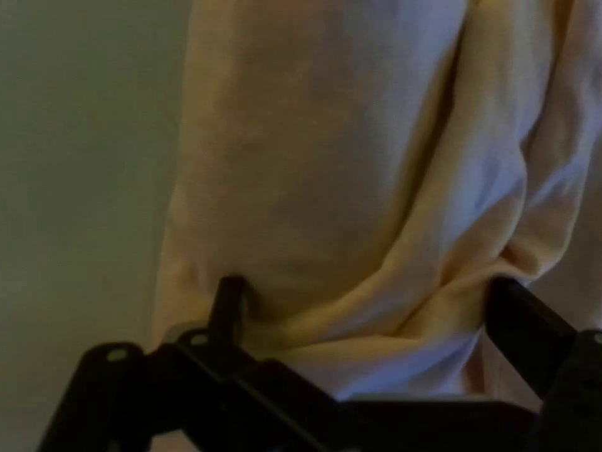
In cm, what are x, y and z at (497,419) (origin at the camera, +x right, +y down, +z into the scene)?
(3.8, 3.8, 9.2)

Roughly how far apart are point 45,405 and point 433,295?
0.20 meters

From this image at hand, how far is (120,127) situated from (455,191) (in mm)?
128

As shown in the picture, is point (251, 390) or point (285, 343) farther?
point (285, 343)

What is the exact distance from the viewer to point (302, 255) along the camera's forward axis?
0.484 feet

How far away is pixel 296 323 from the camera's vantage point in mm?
152

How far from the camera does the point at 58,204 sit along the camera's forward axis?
19.1 cm

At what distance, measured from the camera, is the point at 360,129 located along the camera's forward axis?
0.13 metres

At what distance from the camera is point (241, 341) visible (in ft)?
0.47

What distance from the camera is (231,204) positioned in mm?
145

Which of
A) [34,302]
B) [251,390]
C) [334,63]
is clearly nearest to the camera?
[251,390]

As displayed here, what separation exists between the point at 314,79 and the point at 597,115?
0.10m

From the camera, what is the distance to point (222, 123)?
13.7 centimetres

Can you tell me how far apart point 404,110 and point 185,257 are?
0.289 ft

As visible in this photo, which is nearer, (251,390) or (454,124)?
(251,390)

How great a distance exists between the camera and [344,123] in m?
0.13

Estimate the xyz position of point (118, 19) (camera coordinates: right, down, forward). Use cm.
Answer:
(-6.7, -7.6, 16.7)

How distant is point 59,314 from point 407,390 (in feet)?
0.51

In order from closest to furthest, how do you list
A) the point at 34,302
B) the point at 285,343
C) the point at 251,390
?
the point at 251,390, the point at 285,343, the point at 34,302

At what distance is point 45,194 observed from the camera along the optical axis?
18.9 centimetres

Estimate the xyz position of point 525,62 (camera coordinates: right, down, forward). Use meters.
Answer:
(0.068, -0.050, 0.144)

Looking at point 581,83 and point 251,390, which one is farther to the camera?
point 581,83

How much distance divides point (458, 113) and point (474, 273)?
53 millimetres
